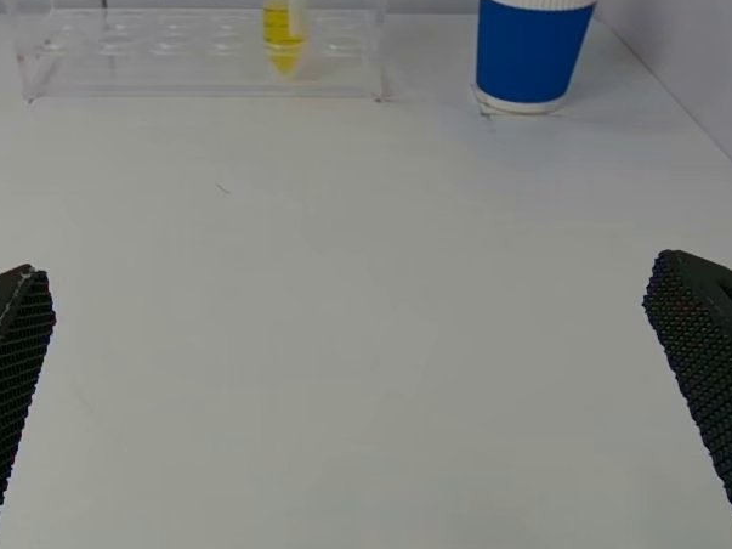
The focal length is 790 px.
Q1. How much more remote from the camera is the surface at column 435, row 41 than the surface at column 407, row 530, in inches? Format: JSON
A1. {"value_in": 14.4}

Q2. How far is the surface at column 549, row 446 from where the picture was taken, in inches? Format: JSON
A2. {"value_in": 11.4}

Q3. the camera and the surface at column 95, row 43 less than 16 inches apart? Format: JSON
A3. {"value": false}

